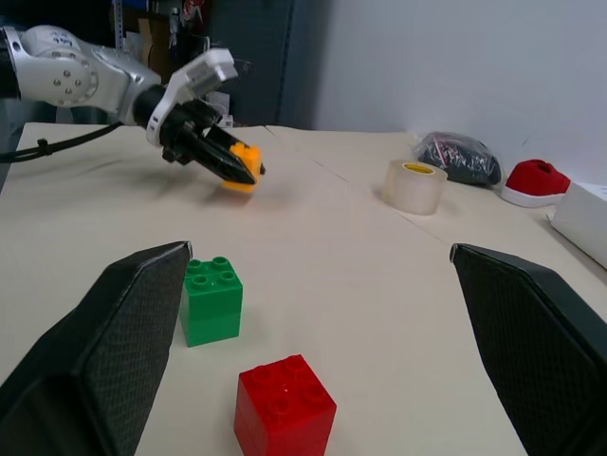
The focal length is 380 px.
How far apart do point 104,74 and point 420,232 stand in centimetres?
35.6

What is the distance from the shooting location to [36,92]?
32.2cm

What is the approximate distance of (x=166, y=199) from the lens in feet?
1.26

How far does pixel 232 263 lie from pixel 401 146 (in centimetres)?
59.0

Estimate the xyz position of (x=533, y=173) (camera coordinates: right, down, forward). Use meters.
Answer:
(0.360, -0.083, 0.571)

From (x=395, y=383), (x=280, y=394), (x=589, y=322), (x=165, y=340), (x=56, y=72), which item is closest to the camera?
(x=589, y=322)

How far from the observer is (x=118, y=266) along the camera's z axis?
75 mm

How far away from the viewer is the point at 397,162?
1.590ft

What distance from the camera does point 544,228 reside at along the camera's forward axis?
1.580 feet

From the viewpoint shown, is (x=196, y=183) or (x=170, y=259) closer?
(x=170, y=259)

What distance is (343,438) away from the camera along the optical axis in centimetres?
17.9

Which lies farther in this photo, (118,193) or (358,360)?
(118,193)

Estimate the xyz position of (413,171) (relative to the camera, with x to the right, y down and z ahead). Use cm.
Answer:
(13.9, -6.8, 45.3)

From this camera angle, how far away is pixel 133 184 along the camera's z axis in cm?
40.5

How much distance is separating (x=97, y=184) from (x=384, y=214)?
0.32m

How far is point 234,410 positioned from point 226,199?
0.26 m

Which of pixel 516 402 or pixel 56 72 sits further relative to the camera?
pixel 56 72

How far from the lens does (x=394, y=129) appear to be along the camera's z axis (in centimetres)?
96.3

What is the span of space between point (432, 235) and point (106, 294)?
0.39 m

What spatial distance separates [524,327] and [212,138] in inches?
14.19

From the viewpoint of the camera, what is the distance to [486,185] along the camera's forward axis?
0.63 meters

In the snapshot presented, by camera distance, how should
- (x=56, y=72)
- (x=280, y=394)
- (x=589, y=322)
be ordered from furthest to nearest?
(x=56, y=72) → (x=280, y=394) → (x=589, y=322)

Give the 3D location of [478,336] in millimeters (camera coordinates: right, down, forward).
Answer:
(42, 26, 88)
